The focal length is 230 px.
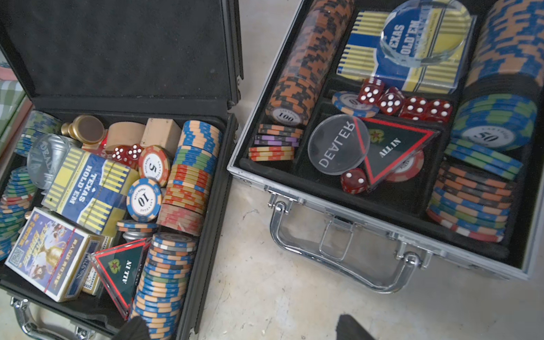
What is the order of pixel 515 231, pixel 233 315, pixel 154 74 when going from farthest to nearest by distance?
pixel 154 74 → pixel 233 315 → pixel 515 231

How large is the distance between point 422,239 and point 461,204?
0.104ft

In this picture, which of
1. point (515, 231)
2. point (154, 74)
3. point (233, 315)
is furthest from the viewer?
point (154, 74)

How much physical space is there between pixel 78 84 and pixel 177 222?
18.6cm

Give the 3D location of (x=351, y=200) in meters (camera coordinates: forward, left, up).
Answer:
(0.173, -0.055, -0.021)

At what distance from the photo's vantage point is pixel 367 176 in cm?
19.3

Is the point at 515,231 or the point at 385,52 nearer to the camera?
the point at 515,231

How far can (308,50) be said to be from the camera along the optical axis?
0.21 m

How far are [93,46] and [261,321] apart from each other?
0.909ft

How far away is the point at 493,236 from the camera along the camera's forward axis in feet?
0.50

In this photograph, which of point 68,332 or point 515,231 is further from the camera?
point 68,332

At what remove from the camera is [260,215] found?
0.707 ft

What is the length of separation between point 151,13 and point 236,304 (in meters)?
0.24

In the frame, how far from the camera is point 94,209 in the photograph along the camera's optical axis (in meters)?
0.19

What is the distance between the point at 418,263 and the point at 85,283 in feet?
0.90

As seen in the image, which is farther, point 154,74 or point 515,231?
point 154,74

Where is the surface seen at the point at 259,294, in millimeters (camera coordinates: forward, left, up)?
(194, 12, -99)

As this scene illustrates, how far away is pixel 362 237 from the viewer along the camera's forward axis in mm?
195

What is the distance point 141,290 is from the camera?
6.52 inches

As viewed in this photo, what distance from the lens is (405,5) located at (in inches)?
8.81

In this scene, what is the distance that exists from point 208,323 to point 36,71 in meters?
0.30

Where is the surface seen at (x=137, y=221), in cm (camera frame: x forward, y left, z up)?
(20.0, 12.5, -4.4)

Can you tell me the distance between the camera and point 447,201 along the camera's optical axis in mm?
165
